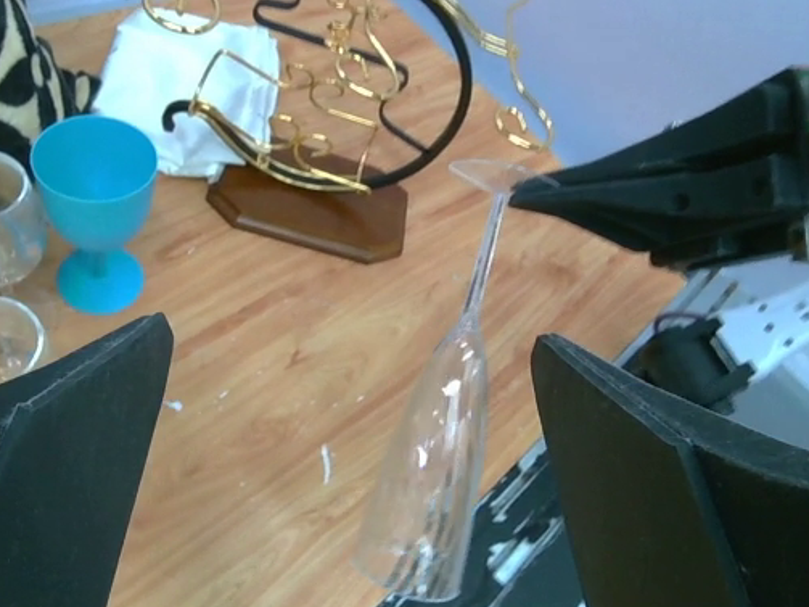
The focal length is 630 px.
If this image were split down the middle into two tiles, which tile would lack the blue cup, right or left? Right.
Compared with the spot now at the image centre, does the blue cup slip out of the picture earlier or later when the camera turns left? Later.
